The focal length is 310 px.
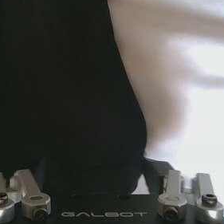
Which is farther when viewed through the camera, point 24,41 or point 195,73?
point 24,41

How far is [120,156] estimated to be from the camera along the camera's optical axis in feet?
0.732

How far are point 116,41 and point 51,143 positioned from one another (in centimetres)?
9.2

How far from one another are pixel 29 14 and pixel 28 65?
0.044 m

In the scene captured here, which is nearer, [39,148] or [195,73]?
[195,73]

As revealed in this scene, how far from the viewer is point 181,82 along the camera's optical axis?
8.15 inches

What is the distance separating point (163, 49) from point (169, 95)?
0.101ft

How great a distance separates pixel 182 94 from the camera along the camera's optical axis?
0.685 feet

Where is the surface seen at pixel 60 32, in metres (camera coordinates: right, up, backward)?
(-0.040, 0.062, -0.238)

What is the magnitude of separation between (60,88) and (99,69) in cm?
3.6

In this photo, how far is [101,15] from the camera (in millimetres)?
225

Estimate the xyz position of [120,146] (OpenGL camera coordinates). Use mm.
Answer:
(5, -24, -222)

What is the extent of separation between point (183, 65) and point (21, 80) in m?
0.132

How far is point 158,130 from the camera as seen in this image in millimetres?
222

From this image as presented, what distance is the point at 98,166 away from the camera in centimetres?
22.8

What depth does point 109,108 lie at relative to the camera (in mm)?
222

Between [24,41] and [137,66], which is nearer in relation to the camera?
[137,66]

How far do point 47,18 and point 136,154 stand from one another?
12.9cm

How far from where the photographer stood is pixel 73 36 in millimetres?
232

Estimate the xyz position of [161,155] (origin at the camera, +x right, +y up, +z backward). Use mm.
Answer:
(35, -31, -233)

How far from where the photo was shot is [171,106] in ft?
0.701
